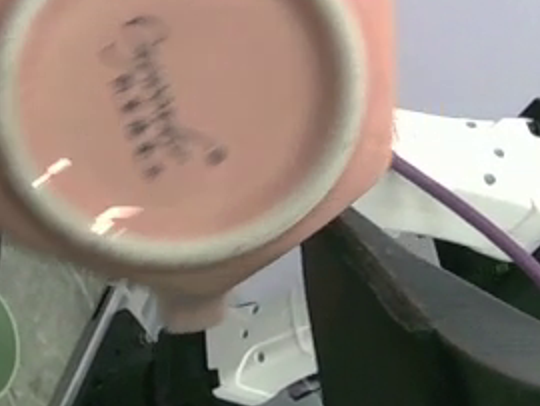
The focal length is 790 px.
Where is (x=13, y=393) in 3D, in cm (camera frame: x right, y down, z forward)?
(-20.1, 14.8, 61.1)

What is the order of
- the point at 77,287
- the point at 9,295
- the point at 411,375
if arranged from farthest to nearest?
the point at 77,287 > the point at 9,295 > the point at 411,375

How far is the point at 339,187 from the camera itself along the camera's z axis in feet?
0.343

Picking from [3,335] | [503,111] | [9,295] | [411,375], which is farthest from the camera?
[503,111]

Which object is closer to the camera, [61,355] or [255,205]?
[255,205]

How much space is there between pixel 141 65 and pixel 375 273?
4.0cm

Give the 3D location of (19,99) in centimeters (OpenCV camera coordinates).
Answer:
(-3.1, -1.3, 9.4)

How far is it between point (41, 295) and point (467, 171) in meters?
0.411

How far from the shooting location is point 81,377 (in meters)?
0.669

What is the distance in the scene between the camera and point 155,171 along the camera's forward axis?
0.333 ft

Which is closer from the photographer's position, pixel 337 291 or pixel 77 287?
pixel 337 291

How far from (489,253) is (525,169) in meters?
0.050

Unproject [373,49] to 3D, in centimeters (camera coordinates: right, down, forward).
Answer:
(1.3, -1.9, 9.8)

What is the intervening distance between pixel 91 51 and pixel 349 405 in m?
0.063

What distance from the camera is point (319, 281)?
144mm

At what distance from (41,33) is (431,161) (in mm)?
330

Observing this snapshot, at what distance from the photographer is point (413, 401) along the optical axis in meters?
0.086

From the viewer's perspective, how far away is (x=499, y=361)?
7.4cm

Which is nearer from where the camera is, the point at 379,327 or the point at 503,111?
the point at 379,327

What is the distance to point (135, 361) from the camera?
0.717 metres

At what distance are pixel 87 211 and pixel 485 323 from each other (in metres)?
0.049

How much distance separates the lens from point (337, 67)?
0.097 metres

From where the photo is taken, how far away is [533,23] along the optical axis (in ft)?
2.429
